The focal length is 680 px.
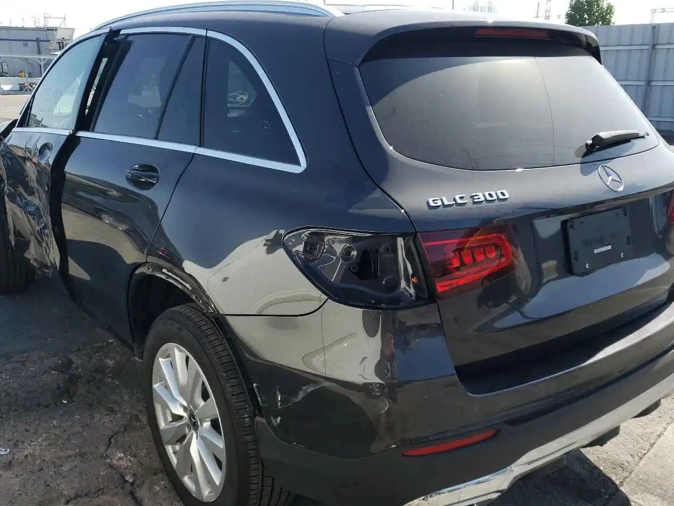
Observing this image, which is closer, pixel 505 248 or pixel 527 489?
pixel 505 248

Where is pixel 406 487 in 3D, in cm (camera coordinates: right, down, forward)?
(19, 65, 189)

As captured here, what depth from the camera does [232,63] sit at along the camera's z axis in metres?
2.50

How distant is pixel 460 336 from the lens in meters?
1.90

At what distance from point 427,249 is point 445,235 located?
65 mm

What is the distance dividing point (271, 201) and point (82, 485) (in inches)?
62.5

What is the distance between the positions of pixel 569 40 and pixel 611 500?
1.83m

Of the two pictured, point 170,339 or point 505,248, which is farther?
point 170,339

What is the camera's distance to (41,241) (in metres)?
3.88

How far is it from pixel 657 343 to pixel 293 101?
1.50m

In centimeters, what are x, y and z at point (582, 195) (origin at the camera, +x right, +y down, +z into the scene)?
(77, -18, 213)

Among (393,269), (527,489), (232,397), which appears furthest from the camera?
(527,489)

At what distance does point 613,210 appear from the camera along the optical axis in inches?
88.4

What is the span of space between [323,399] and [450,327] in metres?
0.42

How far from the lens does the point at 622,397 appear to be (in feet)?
7.34

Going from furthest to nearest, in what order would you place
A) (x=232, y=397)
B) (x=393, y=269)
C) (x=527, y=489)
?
(x=527, y=489) > (x=232, y=397) > (x=393, y=269)

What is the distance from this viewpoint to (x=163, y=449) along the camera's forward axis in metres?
2.71

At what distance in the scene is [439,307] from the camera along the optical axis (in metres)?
1.85

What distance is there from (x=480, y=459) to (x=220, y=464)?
973 millimetres

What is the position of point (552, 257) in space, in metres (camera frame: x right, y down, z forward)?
(0.65, 0.01, 2.06)

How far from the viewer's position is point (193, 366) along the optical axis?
2.44 metres

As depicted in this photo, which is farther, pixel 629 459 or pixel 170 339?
pixel 629 459

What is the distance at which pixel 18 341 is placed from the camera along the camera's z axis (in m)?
4.28
